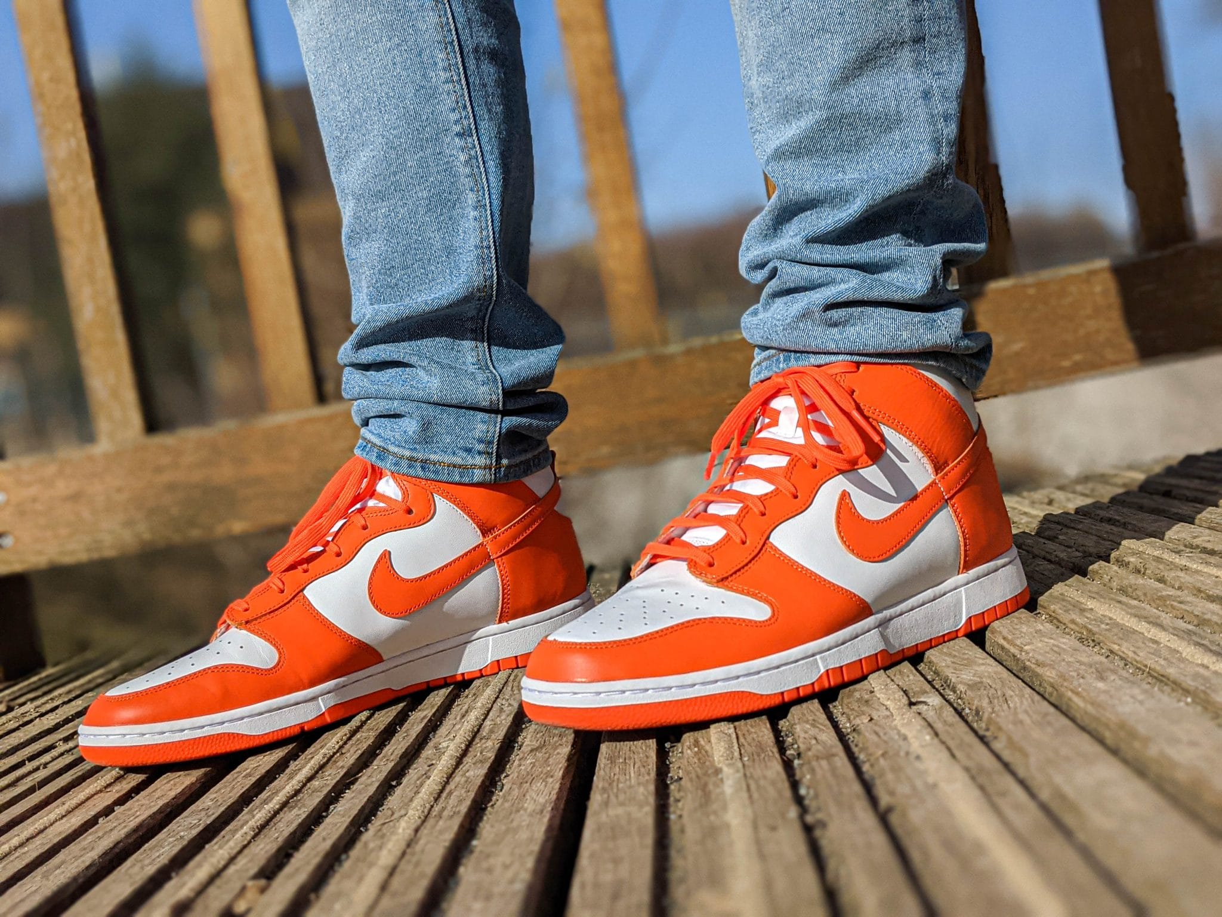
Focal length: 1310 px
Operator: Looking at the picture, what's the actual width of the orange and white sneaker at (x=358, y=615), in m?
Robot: Close to 0.114 m.
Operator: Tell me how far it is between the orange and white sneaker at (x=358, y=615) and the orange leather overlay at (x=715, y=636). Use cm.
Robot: About 21.2 cm apart.
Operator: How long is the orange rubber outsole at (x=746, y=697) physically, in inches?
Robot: 9.7 in or so.
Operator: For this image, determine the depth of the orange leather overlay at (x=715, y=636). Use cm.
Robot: Its depth is about 64.2 cm.
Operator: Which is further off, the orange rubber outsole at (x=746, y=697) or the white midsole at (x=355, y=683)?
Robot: Looks like the white midsole.
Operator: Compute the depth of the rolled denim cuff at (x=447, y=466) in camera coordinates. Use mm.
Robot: It's 749 mm away.
